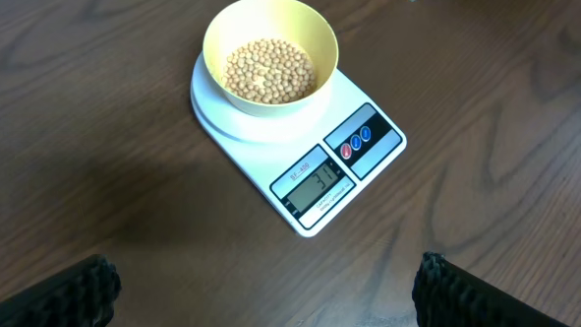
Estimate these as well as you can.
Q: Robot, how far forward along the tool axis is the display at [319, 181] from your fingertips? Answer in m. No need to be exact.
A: 0.20 metres
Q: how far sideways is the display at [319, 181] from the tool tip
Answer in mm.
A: right 49 millimetres
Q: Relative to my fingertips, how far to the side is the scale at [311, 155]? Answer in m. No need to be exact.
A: right 0.04 metres
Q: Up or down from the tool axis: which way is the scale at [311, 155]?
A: down
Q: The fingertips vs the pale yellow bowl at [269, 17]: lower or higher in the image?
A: lower
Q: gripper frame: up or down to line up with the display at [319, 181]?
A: down
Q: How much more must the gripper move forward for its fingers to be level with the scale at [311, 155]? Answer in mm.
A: 212 millimetres
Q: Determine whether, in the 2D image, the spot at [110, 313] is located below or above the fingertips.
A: below
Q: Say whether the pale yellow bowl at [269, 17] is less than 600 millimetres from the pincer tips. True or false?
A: true
